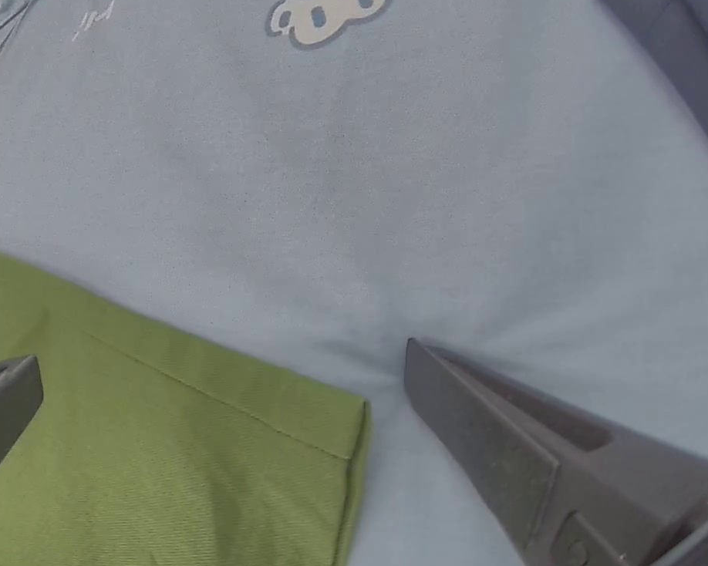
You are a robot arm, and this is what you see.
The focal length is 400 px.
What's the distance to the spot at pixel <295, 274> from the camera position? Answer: Measured from the camera, the spot at pixel <295, 274> is 111 mm away.
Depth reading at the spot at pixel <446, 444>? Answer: Relative to the camera, the spot at pixel <446, 444> sits at a depth of 88 mm.
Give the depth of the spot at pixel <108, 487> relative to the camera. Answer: The range from the camera to the spot at pixel <108, 487> is 99 mm.
